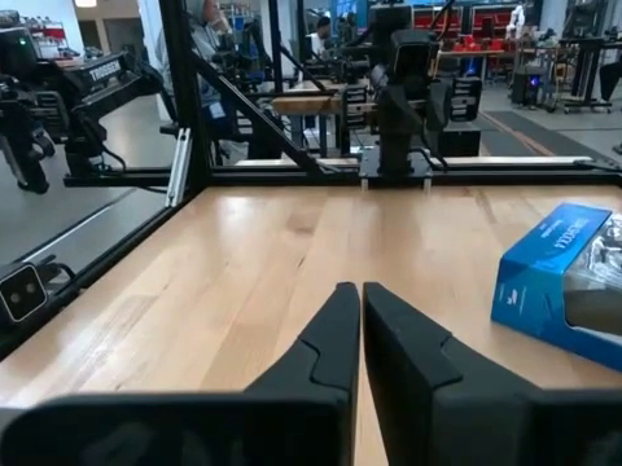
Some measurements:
Operator: Compared with point (575, 87), is point (511, 271) farther from the camera? Write 1 for yes and 0 for no.
Robot: 0
Operator: Point (481, 313) and point (79, 240): how much farther off is the second one?
Robot: 2538 millimetres
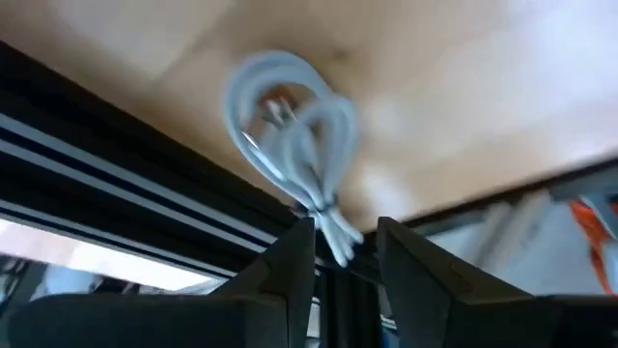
Operator: Compared with point (229, 218), is point (287, 136) farther from the camera? Write 1 for yes and 0 for no.
Robot: 0
